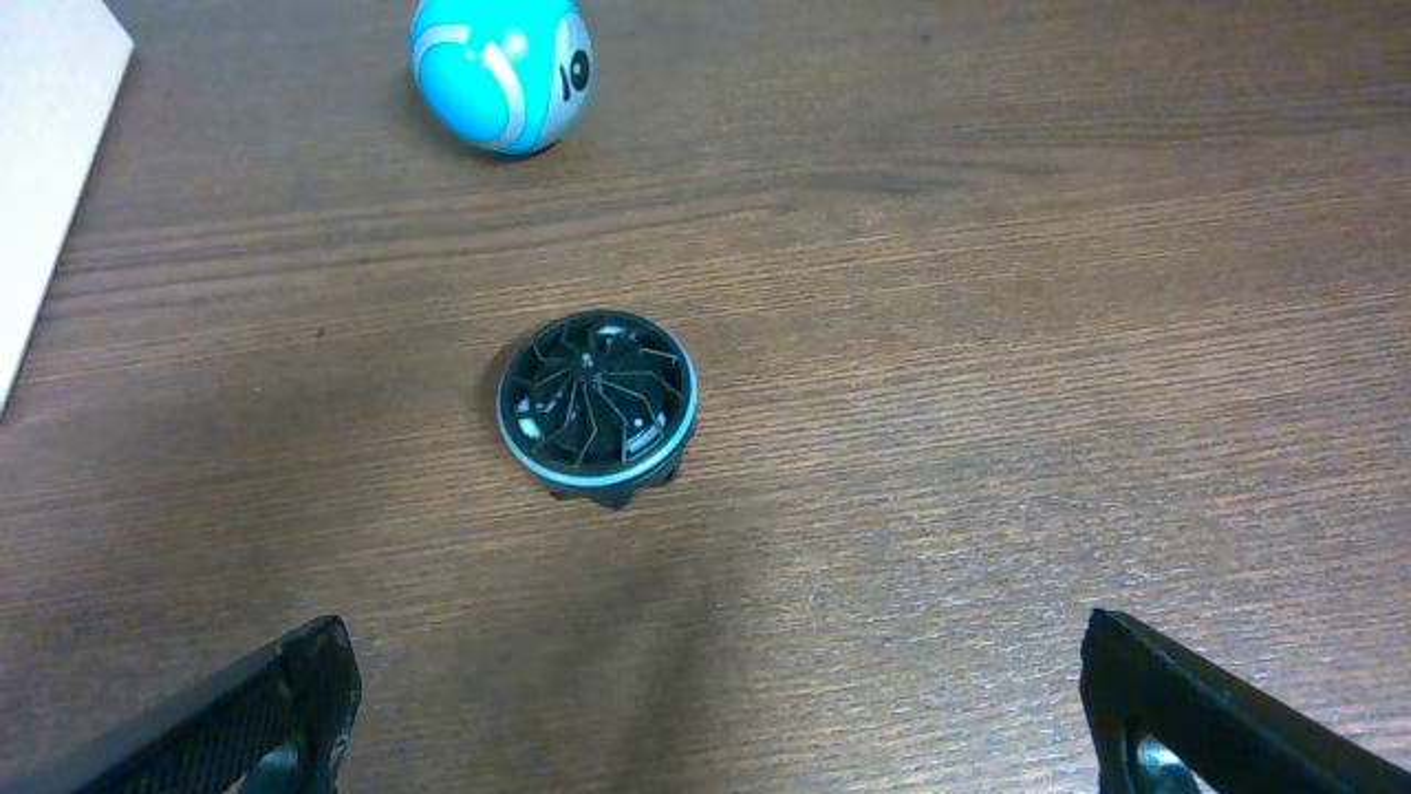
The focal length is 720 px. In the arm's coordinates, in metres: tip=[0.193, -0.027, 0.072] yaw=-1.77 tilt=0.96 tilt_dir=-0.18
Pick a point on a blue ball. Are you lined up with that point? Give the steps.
Blue ball: at (501, 51)
Going straight down, the gripper lands at: (706, 725)
Error right in the image: about -0.063 m
Error up in the image: about 0.183 m
Image right, in the arm's axes = (cos(yaw), sin(yaw)) = (cos(-1.77), sin(-1.77)) = (-0.198, -0.980)
Image up, in the arm's axes = (-sin(yaw), cos(yaw)) = (0.980, -0.198)
Move = error right * image right + error up * image up = -0.063 * (-0.198, -0.980) + 0.183 * (0.980, -0.198) = (0.192, 0.026) m
Goal = tip + move = (0.193, -0.027) + (0.192, 0.026) = (0.385, -0.001) m
Length of the move = sqrt(0.192^2 + 0.026^2) = 0.194 m
Lined up (within 0.02 m)? 0.194 >= 0.02, so no
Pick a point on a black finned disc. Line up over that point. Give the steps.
Black finned disc: at (596, 400)
Going straight down, the gripper lands at: (706, 725)
Error right in the image: about -0.028 m
Error up in the image: about 0.075 m
Image right, in the arm's axes = (cos(yaw), sin(yaw)) = (cos(-1.77), sin(-1.77)) = (-0.198, -0.980)
Image up, in the arm's axes = (-sin(yaw), cos(yaw)) = (0.980, -0.198)
Move = error right * image right + error up * image up = -0.028 * (-0.198, -0.980) + 0.075 * (0.980, -0.198) = (0.079, 0.013) m
Goal = tip + move = (0.193, -0.027) + (0.079, 0.013) = (0.272, -0.014) m
Length of the move = sqrt(0.079^2 + 0.013^2) = 0.080 m
Already lined up (within 0.02 m)? 0.080 >= 0.02, so no
